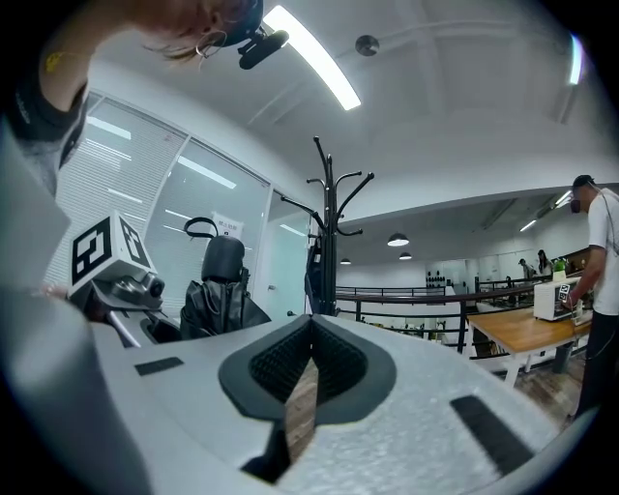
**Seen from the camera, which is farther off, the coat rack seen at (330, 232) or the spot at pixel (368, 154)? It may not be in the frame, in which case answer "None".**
For the coat rack seen at (330, 232) versus the spot at pixel (368, 154), the deeper object is the spot at pixel (368, 154).

